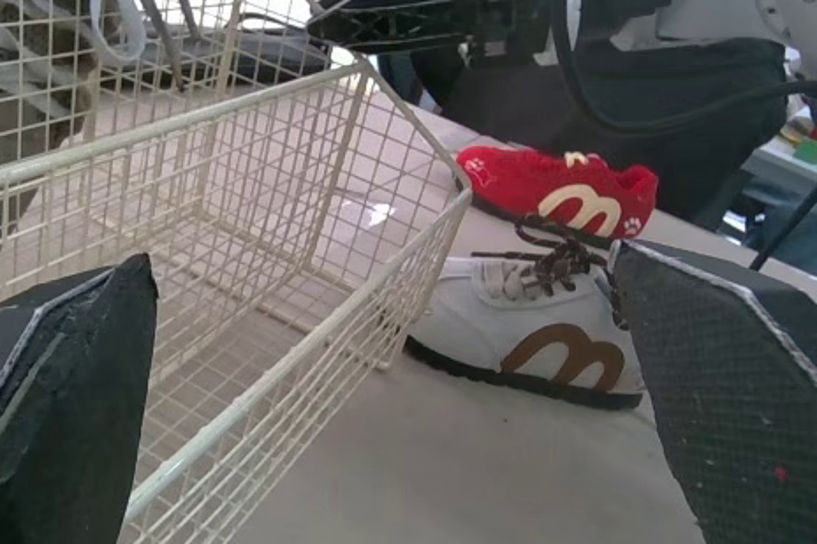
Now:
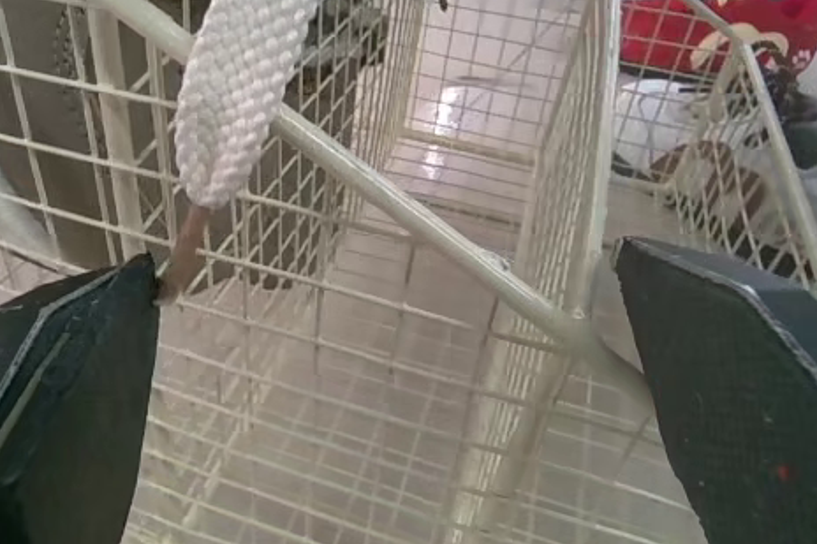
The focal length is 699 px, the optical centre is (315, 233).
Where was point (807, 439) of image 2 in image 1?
on the gripper
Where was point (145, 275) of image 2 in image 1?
on the gripper
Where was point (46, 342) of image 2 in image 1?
on the gripper
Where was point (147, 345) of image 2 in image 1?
on the gripper
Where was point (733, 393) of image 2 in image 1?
on the gripper
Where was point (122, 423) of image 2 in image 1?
on the gripper
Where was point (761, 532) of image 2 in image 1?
on the gripper
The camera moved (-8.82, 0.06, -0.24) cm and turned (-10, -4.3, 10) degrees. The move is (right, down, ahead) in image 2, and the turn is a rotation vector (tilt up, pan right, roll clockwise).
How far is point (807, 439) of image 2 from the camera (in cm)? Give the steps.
Match in image 1: it moves with the camera, so can't triangulate
Estimated depth ≈ 6.1 cm
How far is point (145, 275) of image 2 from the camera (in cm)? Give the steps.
Match in image 1: it moves with the camera, so can't triangulate
Estimated depth ≈ 9.1 cm
